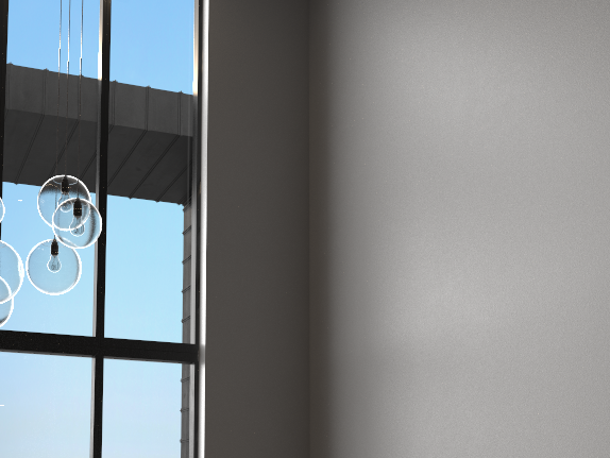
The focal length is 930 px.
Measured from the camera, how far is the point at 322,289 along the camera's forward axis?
7990 mm

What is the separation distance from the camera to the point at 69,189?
12.3 ft

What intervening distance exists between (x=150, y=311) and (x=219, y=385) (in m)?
0.87

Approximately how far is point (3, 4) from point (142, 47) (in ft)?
3.99

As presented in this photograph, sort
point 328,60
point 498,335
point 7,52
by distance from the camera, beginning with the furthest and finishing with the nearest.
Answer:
point 328,60 → point 7,52 → point 498,335

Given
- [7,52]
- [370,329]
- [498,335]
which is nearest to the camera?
[498,335]

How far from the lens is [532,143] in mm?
5719

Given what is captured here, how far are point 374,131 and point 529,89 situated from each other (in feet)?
6.09

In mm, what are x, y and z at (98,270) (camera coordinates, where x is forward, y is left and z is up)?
(7627, 1694, -323)

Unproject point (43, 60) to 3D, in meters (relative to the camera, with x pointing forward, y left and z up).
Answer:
(8.06, 2.20, 1.40)

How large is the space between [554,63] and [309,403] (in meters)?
3.53

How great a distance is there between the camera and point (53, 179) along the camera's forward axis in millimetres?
3772

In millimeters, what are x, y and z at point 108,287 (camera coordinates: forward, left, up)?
(7734, 1632, -469)

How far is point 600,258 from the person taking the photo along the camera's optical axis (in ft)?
16.5

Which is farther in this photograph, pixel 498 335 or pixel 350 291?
pixel 350 291

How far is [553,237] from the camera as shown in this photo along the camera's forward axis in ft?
17.8

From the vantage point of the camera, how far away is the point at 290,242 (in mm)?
8271

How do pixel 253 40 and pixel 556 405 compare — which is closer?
pixel 556 405

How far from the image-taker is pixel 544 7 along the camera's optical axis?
5.83 m

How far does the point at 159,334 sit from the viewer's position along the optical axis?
307 inches

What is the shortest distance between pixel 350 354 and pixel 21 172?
3.07m

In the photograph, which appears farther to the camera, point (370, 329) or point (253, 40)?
point (253, 40)

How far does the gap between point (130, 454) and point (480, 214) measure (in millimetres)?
3417
